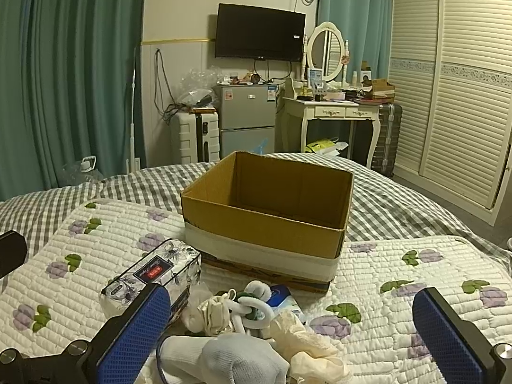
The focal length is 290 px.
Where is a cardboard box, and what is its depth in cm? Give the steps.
Location: (262, 216)
Endpoints: (181, 198), (344, 234)
Size in pixels = √((344 - 181)² + (234 - 198)²) = 167 px
Actual size ≈ 20.8 cm
Depth = focal length · actual size / size in pixels = 290 · 20.8 / 167 = 36.1 cm
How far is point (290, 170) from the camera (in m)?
0.504
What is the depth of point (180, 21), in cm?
170.8
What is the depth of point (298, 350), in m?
0.237
